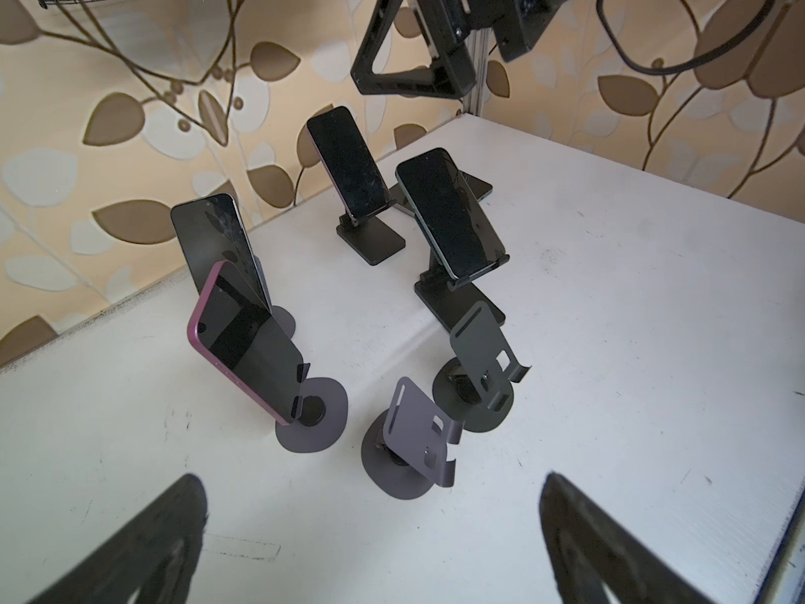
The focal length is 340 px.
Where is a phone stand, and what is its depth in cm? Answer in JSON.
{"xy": [406, 441], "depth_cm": 27.7}
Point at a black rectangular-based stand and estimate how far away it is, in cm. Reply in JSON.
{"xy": [373, 240], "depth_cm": 55.2}
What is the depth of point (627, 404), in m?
0.347
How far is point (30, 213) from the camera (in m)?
0.446
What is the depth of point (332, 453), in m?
0.353
